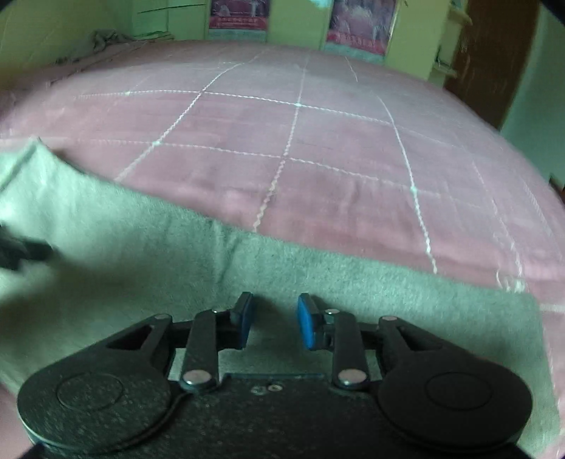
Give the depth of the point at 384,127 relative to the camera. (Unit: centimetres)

37.2

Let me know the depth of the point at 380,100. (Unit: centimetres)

46.6

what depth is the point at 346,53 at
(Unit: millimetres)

1389

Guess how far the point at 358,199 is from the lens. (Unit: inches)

9.8

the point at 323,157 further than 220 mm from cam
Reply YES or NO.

YES.

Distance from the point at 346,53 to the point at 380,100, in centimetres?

135.9

